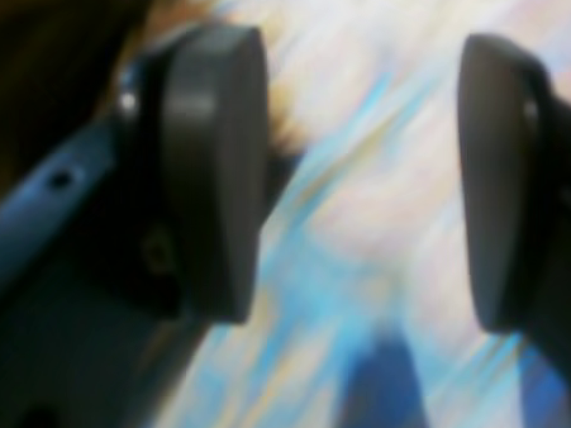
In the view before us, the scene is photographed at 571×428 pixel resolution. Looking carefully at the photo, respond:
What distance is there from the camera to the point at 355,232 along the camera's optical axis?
194mm

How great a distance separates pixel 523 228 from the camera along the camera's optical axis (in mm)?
87

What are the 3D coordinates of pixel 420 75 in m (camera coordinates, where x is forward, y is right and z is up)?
(0.218, 0.044, 0.045)

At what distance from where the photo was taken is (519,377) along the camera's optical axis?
0.167 meters

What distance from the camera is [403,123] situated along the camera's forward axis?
0.209 m

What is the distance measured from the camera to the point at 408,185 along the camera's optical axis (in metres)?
0.198

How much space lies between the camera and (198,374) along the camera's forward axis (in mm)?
182

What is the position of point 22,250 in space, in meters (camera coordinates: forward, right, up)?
(0.075, -0.027, -0.003)

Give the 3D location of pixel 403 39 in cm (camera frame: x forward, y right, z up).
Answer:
(22.7, 4.0, 5.9)

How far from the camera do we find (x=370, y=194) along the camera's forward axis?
0.198 meters

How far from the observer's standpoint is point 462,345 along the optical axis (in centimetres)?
17.3

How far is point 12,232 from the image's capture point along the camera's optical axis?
0.078 metres

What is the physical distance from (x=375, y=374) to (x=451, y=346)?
0.78 inches
